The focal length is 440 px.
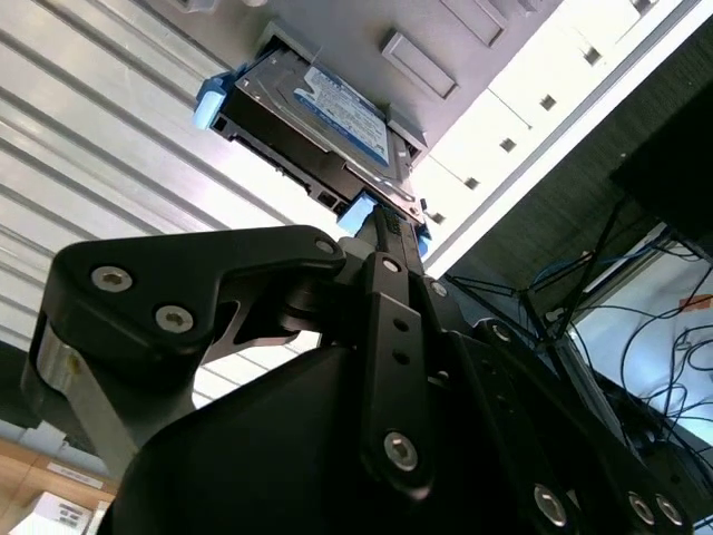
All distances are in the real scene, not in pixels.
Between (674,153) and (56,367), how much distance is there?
133.5 centimetres

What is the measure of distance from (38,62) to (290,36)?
18.4cm

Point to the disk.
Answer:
[323, 116]

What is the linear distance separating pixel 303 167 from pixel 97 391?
0.137 metres

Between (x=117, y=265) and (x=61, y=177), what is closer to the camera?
(x=117, y=265)

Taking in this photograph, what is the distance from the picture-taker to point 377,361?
8.1 centimetres

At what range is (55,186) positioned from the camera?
360mm

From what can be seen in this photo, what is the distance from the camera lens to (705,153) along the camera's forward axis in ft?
3.263

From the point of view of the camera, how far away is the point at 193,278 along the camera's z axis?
83 millimetres

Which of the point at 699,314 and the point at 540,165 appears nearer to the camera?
the point at 540,165

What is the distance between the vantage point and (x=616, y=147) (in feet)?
3.748

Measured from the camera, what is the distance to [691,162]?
3.338 ft

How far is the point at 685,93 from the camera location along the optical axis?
1065mm

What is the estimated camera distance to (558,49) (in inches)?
11.89

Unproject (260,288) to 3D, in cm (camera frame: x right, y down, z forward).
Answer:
(-2.2, 0.5, 10.0)

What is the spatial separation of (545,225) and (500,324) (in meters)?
1.267

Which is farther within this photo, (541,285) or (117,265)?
(541,285)

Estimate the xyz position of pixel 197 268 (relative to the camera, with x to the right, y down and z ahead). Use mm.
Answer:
(-31, 1, 85)
